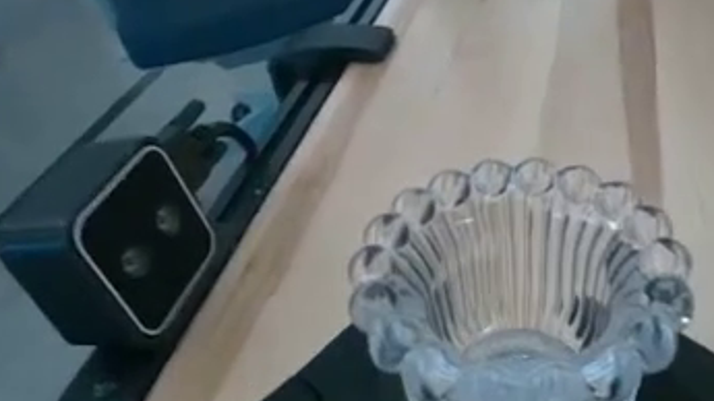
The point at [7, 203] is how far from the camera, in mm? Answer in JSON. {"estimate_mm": 1961}
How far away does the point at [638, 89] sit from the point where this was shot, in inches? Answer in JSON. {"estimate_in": 9.9}
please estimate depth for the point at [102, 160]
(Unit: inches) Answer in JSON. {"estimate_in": 7.7}
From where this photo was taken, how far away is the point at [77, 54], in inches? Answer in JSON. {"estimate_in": 106.1}
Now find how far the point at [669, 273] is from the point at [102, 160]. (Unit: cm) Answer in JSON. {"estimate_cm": 16.1}
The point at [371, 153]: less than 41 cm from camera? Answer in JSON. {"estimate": true}
